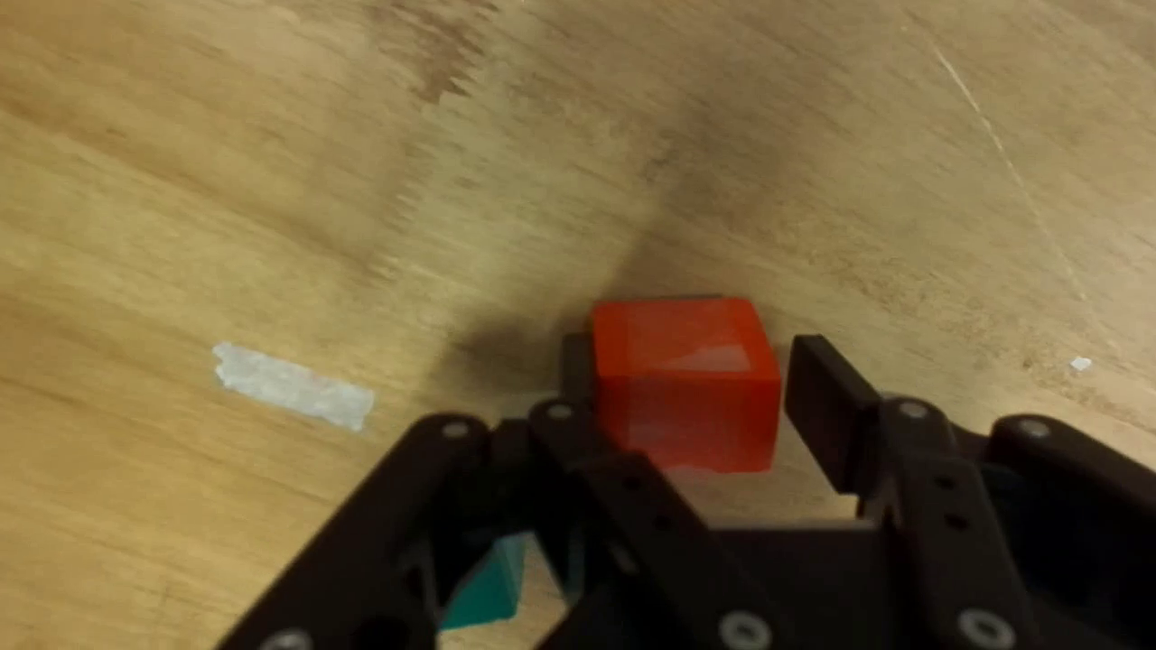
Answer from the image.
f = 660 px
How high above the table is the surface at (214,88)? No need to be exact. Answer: 0 centimeters
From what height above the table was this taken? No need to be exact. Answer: 16 centimeters
